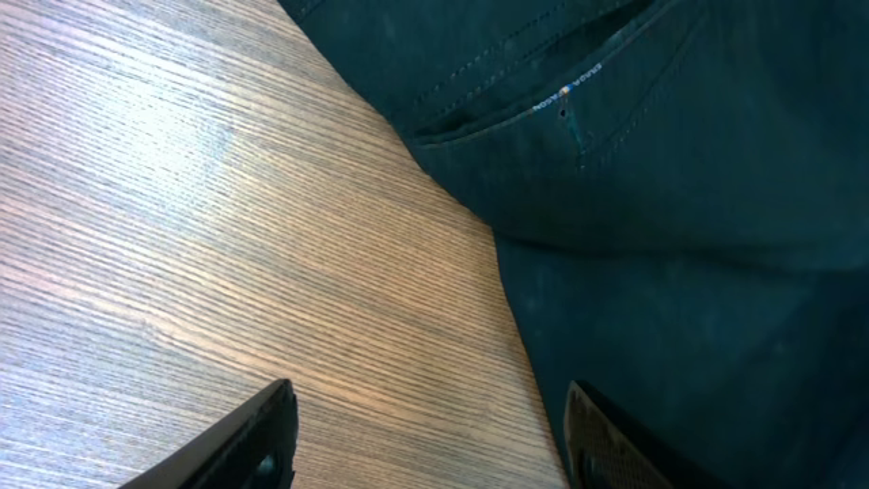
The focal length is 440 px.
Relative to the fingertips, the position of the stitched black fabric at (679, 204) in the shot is higher.
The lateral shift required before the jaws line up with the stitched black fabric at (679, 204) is 0.091 metres to the right.
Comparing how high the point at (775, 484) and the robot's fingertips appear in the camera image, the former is lower.
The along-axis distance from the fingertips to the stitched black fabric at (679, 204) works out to 0.081 metres.
